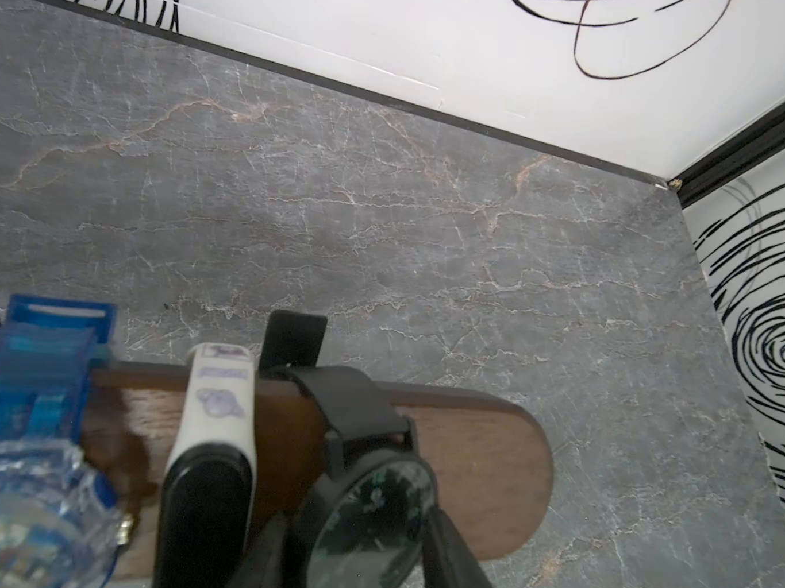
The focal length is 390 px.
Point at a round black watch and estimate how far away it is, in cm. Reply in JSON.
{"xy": [355, 534], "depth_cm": 8.2}
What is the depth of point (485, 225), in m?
0.361
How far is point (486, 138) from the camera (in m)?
0.405
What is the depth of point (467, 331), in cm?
31.4
